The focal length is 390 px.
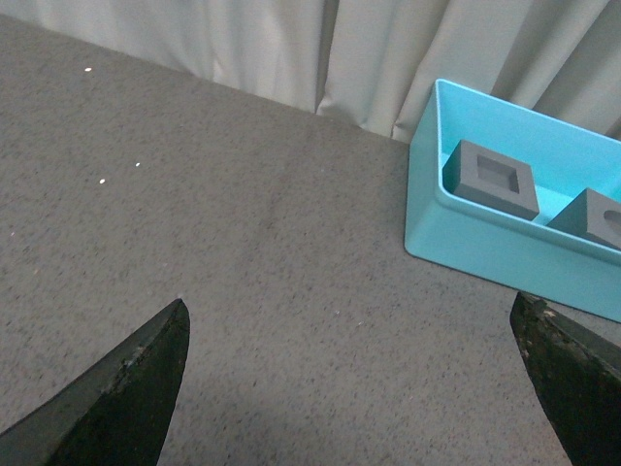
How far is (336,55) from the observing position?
1.614 ft

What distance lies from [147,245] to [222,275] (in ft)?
0.258

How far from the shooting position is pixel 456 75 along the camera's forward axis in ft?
1.657

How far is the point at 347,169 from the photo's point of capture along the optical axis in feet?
1.703

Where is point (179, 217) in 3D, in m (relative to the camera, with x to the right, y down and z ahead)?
(-0.134, -0.022, 0.400)

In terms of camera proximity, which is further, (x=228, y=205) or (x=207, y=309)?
(x=228, y=205)

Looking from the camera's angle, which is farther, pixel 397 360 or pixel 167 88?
pixel 167 88

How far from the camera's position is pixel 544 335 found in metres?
0.087

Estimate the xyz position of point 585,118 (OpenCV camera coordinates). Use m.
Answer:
(0.385, -0.168, 0.535)

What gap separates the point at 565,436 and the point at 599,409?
0.044 ft

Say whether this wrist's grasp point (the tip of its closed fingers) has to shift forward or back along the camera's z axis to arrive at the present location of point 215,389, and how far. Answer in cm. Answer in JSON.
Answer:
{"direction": "forward", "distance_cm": 19.9}

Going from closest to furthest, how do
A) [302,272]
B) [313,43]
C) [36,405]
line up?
1. [36,405]
2. [302,272]
3. [313,43]

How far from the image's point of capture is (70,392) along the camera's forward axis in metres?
0.068

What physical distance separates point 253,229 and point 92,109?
0.266 meters

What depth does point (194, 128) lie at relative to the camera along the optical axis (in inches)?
19.63

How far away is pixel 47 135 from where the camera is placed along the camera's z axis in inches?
16.94

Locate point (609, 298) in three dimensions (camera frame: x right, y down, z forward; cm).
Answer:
(32.9, 6.5, 42.1)

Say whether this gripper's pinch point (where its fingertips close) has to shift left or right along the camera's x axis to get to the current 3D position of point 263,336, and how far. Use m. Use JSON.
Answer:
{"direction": "left", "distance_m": 0.051}

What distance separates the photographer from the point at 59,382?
27.8 cm

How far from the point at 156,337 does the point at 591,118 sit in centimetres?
65.2

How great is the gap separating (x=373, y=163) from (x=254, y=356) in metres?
0.326

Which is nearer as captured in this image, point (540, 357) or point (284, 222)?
point (540, 357)

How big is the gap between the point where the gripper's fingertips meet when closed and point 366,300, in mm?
294

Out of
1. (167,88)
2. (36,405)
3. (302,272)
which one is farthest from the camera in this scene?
(167,88)

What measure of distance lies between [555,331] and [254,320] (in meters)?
0.287

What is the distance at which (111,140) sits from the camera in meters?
0.449

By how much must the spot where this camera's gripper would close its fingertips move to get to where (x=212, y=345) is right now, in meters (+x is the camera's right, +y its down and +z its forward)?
(-0.091, 0.070, 0.221)
